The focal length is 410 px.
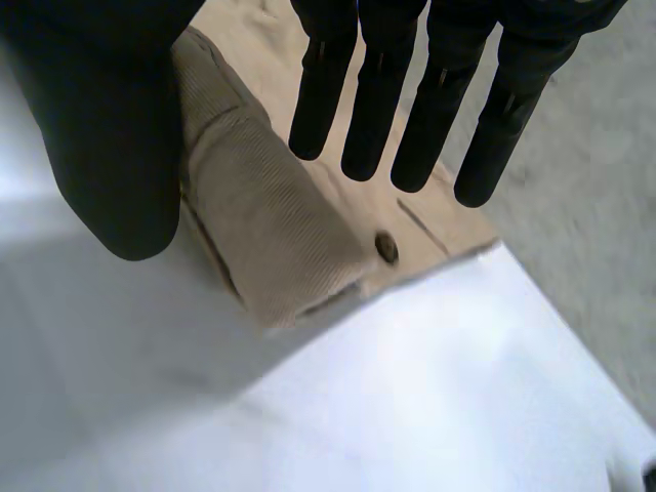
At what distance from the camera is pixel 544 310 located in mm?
491

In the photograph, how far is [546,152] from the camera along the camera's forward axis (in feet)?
1.67

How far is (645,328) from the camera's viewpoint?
487 millimetres

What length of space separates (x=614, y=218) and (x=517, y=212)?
0.356 ft

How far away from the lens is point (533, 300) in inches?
18.74

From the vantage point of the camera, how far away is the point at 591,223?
1.634 ft

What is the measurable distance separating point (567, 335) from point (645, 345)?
0.09 m

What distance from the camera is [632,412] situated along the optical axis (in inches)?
19.47

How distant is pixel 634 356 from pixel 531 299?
0.537ft

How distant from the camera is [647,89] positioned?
0.45 metres

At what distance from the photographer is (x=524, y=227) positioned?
537 millimetres

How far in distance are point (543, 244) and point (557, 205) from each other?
0.174ft

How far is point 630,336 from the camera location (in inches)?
19.50

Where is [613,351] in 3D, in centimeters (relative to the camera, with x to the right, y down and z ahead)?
(36.7, 13.8, 50.7)

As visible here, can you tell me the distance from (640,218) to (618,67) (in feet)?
0.58

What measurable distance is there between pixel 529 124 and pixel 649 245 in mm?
201

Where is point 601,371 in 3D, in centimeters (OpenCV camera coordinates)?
(34.6, 16.1, 50.0)

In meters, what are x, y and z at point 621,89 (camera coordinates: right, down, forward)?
(0.344, -0.177, 0.462)
